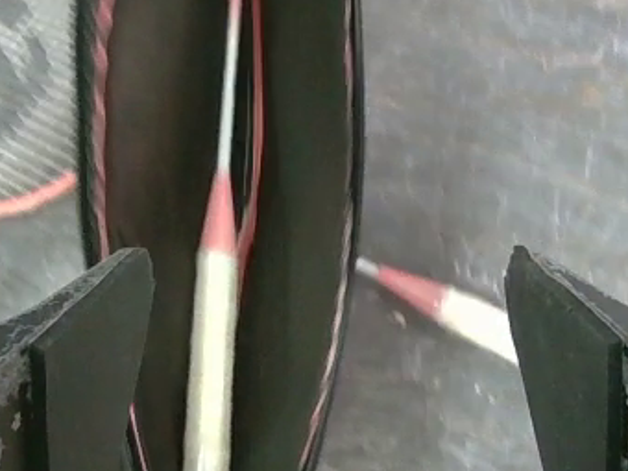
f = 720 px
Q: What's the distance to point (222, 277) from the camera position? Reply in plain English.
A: Depth: 377 mm.
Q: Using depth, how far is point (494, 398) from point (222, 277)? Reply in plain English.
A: Around 194 mm.
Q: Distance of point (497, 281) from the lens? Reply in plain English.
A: It's roughly 476 mm from the lens.
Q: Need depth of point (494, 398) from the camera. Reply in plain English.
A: Around 455 mm.
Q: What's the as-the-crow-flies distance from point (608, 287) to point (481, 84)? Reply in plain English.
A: That's roughly 166 mm.
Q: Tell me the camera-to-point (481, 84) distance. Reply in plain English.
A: 513 mm from the camera.
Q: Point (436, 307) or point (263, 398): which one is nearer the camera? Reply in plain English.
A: That would be point (263, 398).
